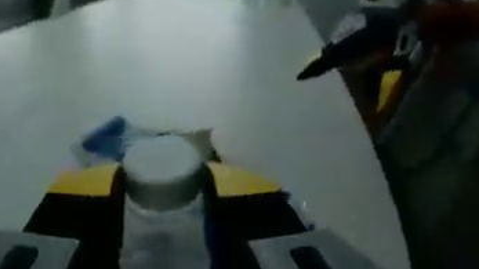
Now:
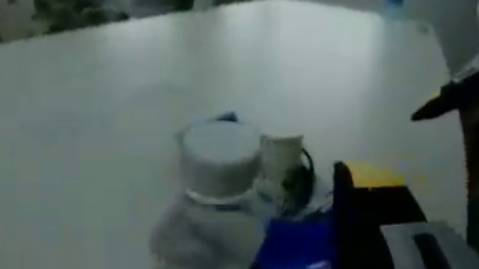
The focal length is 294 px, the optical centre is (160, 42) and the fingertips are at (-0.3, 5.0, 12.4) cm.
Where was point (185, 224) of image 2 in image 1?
[152, 240]
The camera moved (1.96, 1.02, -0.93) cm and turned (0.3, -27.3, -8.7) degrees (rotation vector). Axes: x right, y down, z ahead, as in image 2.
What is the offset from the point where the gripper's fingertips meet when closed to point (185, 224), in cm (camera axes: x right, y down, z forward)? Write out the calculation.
Same point in image 1: (152, 240)
Lens distortion: too large to triangulate
Estimated depth ≈ 10.6 cm
Right of the camera ≈ 1.0 cm
Down from the camera ≈ 7.7 cm
Offset = (right, down, depth) − fingertips = (1.0, 7.7, 10.6) − (-0.3, 5.0, 12.4) = (1.3, 2.7, -1.8) cm
Would the fingertips close on that exact spot? no
